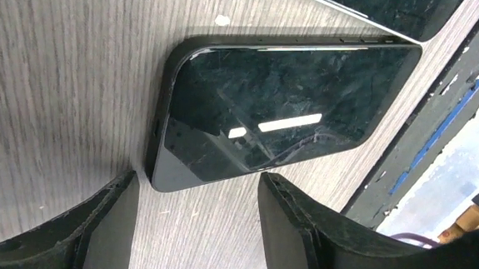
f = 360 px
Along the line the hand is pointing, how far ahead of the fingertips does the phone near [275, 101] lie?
around 0.027 m

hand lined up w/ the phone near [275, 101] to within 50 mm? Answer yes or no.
yes

